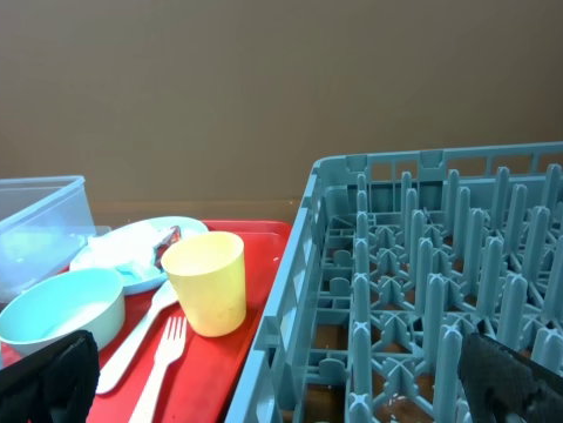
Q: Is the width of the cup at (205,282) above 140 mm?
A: Nope
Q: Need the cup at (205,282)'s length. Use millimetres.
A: 100 mm
